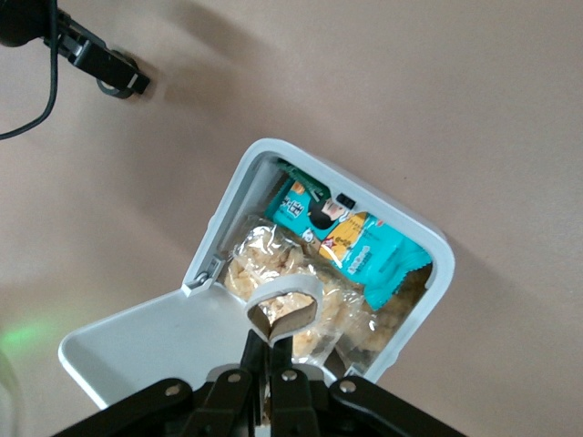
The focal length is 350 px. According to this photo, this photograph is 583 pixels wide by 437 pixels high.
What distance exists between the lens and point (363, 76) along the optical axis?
325 mm

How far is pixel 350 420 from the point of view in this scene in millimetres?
103

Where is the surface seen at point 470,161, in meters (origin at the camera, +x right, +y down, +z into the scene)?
(0.148, -0.049, 0.293)

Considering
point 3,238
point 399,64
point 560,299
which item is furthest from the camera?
point 3,238

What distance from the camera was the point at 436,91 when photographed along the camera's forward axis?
300mm

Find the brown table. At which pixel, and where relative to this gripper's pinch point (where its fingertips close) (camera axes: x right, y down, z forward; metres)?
(455,100), offset (0.147, -0.160, 0.131)

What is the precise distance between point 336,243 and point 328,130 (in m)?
0.149

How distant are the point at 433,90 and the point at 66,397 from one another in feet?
2.115

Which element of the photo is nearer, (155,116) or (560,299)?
(560,299)

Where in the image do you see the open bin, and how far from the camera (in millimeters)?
(435, 273), 196 millimeters

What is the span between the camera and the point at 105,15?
455 millimetres

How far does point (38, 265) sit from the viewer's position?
21.29 inches

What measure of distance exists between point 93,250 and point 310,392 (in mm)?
475

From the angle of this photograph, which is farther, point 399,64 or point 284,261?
point 399,64

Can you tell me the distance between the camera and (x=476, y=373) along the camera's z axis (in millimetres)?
298

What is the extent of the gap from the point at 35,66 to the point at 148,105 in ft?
0.774

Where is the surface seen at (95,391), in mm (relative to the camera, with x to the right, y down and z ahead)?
(-102, 88, 180)

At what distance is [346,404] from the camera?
0.102 meters

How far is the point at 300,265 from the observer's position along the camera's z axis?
0.252 metres
